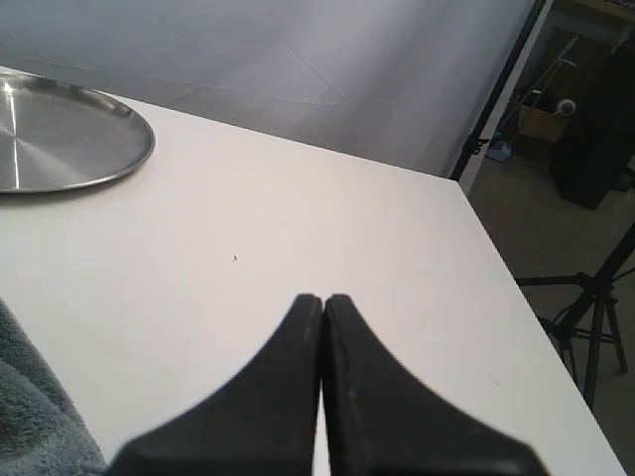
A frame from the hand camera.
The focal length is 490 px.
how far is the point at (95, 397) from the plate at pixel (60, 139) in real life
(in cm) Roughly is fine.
Approximately 32 centimetres.
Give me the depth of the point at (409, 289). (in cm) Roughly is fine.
Approximately 46 centimetres.
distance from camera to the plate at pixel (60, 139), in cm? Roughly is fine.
Approximately 50 centimetres.
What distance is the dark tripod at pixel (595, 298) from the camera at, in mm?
Approximately 1223 millimetres.
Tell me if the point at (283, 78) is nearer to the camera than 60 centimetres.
No.
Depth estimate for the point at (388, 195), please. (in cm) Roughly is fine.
Approximately 61 centimetres.
